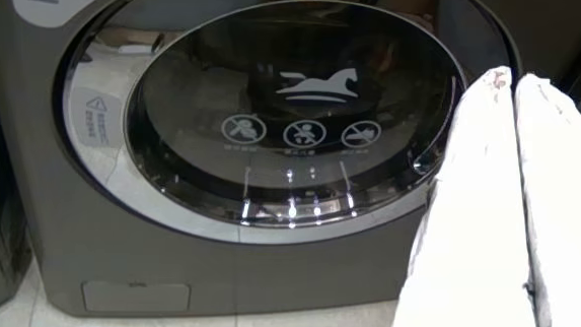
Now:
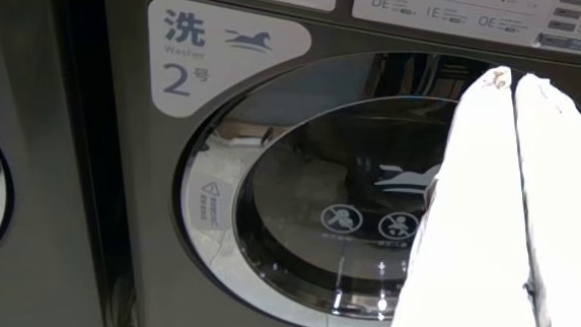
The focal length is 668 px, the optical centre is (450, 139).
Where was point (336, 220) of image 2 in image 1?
[238, 131]
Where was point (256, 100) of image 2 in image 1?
[138, 5]
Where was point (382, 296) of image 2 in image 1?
[292, 203]
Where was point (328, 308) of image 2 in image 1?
[236, 219]
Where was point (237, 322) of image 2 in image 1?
[141, 238]
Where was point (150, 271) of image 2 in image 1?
[38, 192]
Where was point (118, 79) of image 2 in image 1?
out of view
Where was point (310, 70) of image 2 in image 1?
out of view
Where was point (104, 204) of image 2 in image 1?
out of view
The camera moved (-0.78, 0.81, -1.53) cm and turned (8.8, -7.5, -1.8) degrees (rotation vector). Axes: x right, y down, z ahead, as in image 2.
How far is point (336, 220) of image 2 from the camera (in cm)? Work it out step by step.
In image 1: (238, 131)
Lens distortion: small
Without the rotation = (238, 131) rotated by (-8.8, 7.5, 1.8) degrees = (328, 228)
Parallax in x = 328 - 336 = -8 px, too small to triangulate
Estimated depth ≈ 85.5 cm
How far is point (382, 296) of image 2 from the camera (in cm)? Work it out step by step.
In image 1: (292, 203)
Lens distortion: small
Without the rotation = (292, 203) rotated by (-8.8, 7.5, 1.8) degrees = (376, 303)
Parallax in y = 303 - 296 = 7 px, too small to triangulate
Estimated depth ≈ 96.5 cm
